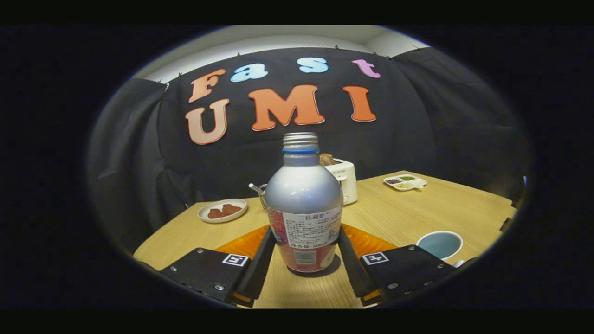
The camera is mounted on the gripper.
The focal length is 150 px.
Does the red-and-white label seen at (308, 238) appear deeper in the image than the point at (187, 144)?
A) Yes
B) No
B) No
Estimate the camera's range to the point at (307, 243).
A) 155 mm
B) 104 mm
B) 104 mm
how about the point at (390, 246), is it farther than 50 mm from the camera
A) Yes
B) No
A) Yes
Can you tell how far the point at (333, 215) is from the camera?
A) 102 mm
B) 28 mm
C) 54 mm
A) 102 mm
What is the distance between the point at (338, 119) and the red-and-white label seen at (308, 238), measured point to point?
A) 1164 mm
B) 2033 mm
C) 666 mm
C) 666 mm
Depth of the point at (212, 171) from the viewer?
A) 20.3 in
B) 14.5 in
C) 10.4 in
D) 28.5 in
D) 28.5 in
